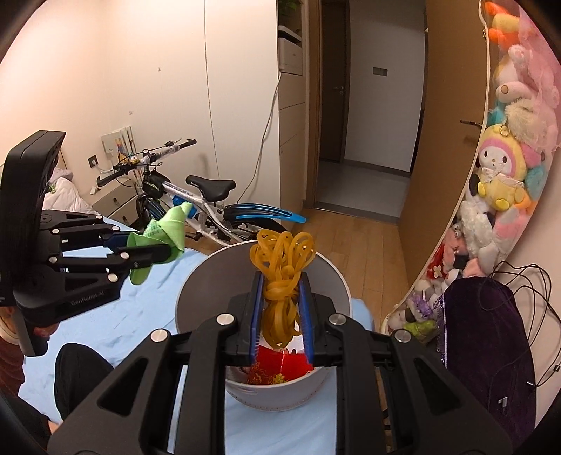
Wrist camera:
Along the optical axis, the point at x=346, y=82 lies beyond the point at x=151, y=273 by 1.43 meters.
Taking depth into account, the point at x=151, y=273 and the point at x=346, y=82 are 2.64 meters apart.
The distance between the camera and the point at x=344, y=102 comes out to 2.22 meters.
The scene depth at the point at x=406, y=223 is 1.42 meters.
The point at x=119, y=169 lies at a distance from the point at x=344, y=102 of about 2.43 meters.
